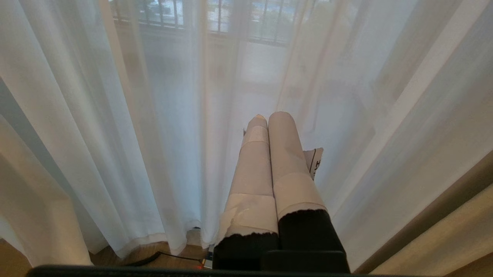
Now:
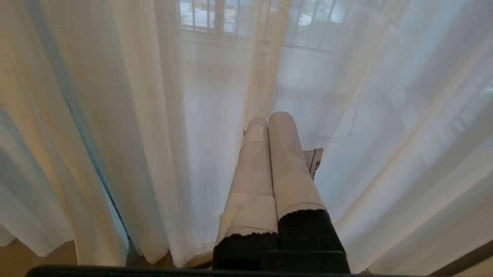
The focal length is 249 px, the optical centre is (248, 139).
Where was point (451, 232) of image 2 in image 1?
[369, 224]
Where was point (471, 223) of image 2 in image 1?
[384, 214]
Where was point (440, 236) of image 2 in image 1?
[360, 227]
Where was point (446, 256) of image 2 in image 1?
[369, 248]
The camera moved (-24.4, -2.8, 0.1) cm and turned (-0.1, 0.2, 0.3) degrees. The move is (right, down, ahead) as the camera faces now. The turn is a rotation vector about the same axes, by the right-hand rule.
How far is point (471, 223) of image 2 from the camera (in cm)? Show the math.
Match in image 1: (384, 214)
Lens distortion: small
Corrected for the turn = (384, 214) rotated by (0.1, -0.2, -0.3) degrees = (383, 213)
Parallax in x = 383 − 471 = -88 px
Pixels from centre = 383 − 248 = 135 px
Depth = (focal length × move right − pixels from centre × move ahead) ÷ parallax = (249 × (-24.4) − 135 × 0.1) ÷ (-88) = (-6075.6 − 13.5) ÷ (-88) = -6089.1 ÷ (-88) = 69.2 cm
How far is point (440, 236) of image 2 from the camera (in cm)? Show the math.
Match in image 1: (360, 227)
Lens distortion: small
Corrected for the turn = (360, 227) rotated by (0.1, -0.2, -0.3) degrees = (359, 226)
Parallax in x = 359 − 440 = -81 px
Pixels from centre = 359 − 248 = 111 px
Depth = (focal length × move right − pixels from centre × move ahead) ÷ parallax = (249 × (-24.4) − 111 × 0.1) ÷ (-81) = (-6075.6 − 11.1) ÷ (-81) = -6086.7 ÷ (-81) = 75.1 cm
